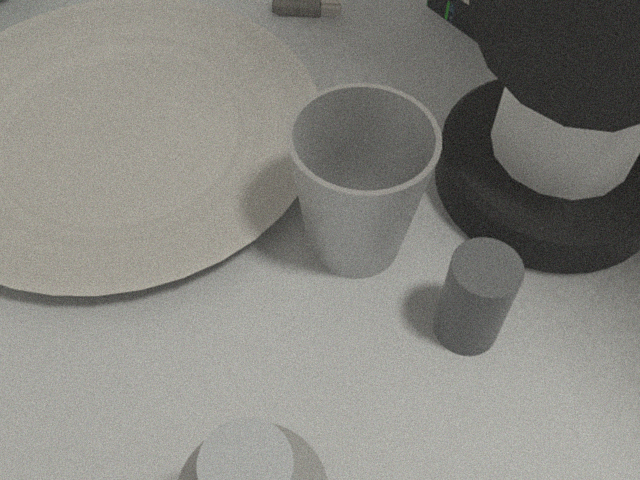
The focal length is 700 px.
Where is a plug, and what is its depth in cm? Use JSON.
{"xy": [306, 8], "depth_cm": 52.1}
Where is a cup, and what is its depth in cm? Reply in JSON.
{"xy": [360, 157], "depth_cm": 39.1}
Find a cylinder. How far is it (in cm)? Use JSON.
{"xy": [477, 295], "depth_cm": 31.9}
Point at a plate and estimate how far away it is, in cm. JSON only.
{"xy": [139, 143], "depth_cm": 44.5}
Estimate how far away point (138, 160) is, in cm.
43.7
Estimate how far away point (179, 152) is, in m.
0.441
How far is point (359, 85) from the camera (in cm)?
35.9
